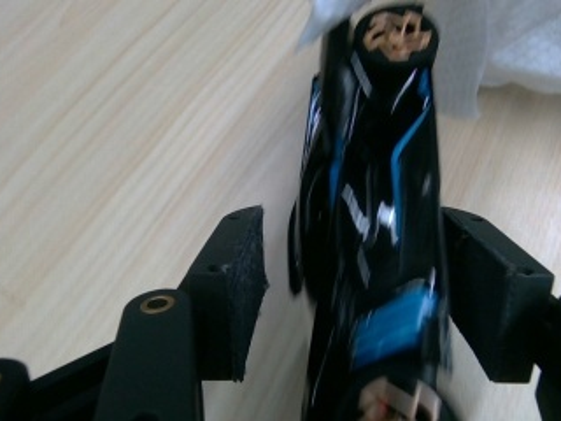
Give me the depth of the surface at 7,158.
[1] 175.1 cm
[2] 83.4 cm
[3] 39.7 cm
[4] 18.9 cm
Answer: 4
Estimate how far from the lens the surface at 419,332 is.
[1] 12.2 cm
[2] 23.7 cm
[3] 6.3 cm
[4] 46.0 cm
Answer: 3
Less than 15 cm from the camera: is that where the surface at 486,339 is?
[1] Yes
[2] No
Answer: 1
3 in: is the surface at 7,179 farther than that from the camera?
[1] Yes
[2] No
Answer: 1
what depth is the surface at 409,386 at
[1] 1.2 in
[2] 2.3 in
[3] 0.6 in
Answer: 2
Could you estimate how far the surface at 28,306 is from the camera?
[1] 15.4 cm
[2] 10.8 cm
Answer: 1
